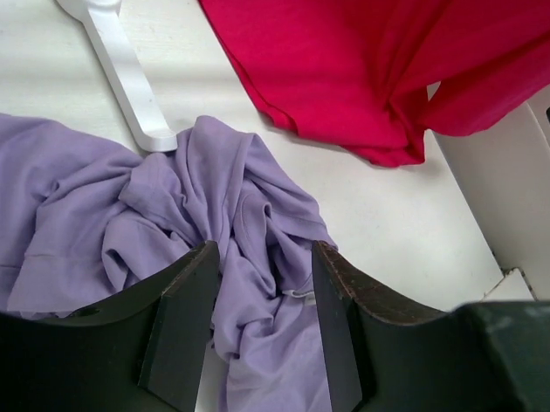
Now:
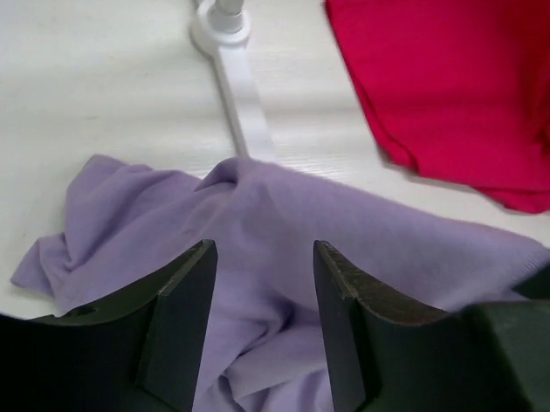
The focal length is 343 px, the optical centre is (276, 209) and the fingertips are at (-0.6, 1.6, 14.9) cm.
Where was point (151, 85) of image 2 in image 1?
[11, 42]
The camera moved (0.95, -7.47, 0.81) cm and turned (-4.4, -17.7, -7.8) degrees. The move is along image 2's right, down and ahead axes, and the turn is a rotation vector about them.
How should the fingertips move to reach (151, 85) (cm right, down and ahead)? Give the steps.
Match in image 1: (11, 42)
Lens distortion: small
Without the rotation = (11, 42) rotated by (4.4, 17.7, 7.8) degrees = (166, 13)
Disparity in y = 13 - 85 = -72 px
Pixels from centre = 13 - 209 = -196 px
Depth = (focal length × move down - pixels from centre × move ahead) / disparity = (343 × (-7.47) - (-196) × 0.81) / (-72) = (-2562.21 - (-158.76)) / (-72) = -2403.45 / (-72) = 33.4 cm
Right of the camera ≈ -12.3 cm
Down from the camera ≈ -12.2 cm
From the fingertips = (right, down, depth) - fingertips = (-12.3, -12.2, 33.4) - (-0.6, 1.6, 14.9) = (-11.7, -13.8, 18.5) cm
Would the fingertips close on that exact spot? no
